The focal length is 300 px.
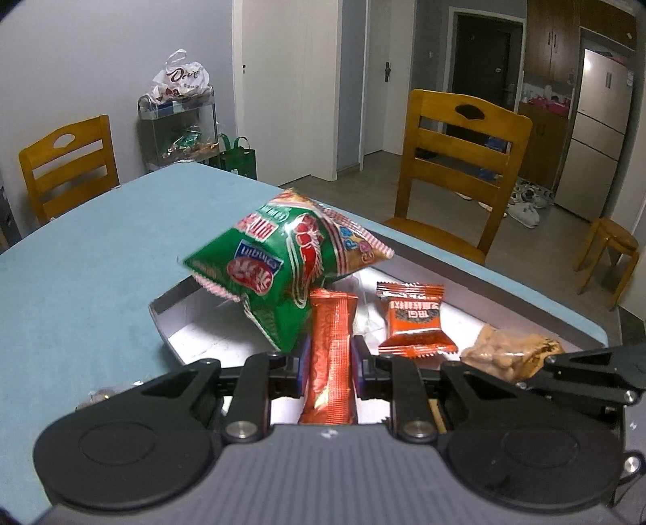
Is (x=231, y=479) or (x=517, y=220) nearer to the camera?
(x=231, y=479)

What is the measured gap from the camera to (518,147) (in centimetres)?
73.7

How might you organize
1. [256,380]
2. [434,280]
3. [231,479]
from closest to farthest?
[231,479] < [256,380] < [434,280]

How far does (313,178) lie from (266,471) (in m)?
2.517

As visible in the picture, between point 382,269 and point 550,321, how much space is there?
0.162 metres

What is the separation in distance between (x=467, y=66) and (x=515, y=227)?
2314 millimetres

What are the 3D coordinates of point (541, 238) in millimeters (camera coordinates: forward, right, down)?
(1948, 1698, -244)

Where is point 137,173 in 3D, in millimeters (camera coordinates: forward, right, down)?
(1231, -956, -481)

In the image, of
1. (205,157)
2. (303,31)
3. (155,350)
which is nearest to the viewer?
(155,350)

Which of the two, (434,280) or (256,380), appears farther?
(434,280)

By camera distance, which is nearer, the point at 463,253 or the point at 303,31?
the point at 463,253

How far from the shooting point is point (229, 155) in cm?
146.9

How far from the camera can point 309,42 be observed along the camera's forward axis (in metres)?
1.700

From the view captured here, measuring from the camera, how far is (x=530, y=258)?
5.674 ft

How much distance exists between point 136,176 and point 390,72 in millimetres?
2710

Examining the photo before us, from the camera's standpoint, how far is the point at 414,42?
2364 mm

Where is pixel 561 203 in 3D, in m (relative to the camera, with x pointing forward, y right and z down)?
(2.463, 2.526, -0.715)

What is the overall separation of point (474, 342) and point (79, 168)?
138.4cm

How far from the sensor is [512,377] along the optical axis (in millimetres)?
163

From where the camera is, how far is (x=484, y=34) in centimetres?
241.4

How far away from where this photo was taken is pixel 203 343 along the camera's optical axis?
0.212 meters

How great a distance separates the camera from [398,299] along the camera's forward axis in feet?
0.757

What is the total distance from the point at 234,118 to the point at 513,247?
2.007m
